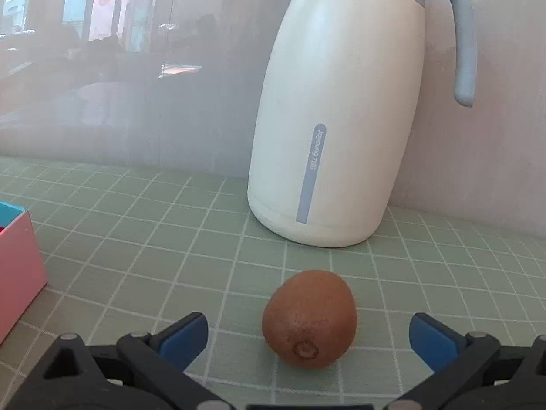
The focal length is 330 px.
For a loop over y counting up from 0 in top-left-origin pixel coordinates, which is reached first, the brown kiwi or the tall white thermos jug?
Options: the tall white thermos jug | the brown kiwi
the tall white thermos jug

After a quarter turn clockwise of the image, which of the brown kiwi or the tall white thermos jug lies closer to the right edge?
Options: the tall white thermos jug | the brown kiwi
the tall white thermos jug

